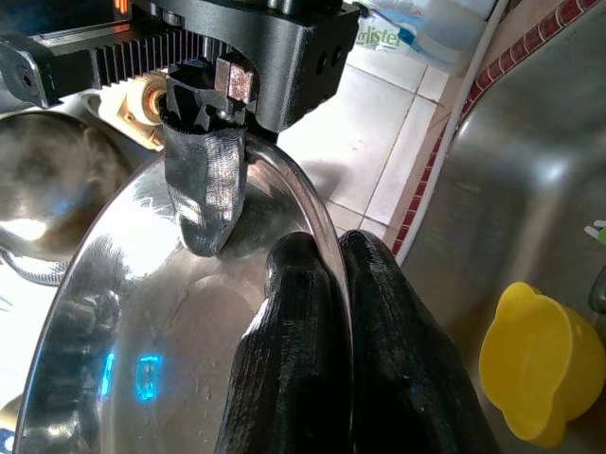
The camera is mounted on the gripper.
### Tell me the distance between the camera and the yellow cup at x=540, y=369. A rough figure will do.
roughly 32 centimetres

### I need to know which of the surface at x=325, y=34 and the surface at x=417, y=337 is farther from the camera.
the surface at x=325, y=34

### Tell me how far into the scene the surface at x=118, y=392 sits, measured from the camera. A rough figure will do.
roughly 18 centimetres

